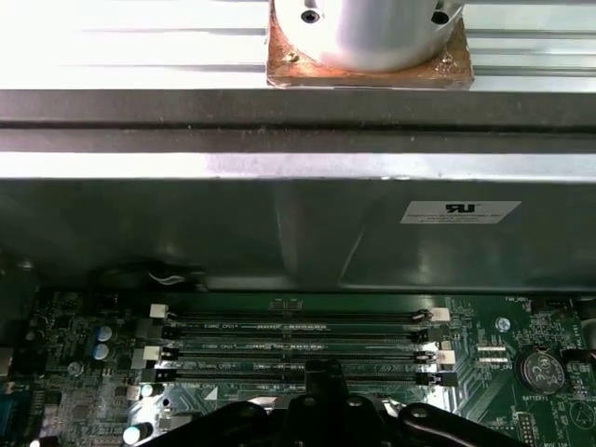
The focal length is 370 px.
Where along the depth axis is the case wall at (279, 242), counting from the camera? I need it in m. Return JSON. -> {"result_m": 0.134}
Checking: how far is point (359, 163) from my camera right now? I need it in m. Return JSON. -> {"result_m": 0.065}
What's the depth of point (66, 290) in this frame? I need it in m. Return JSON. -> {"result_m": 0.206}
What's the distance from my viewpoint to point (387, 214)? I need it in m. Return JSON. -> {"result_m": 0.110}
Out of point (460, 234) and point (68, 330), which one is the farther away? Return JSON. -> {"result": "point (68, 330)"}
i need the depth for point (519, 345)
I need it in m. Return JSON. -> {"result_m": 0.196}
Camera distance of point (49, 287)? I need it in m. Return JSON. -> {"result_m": 0.203}
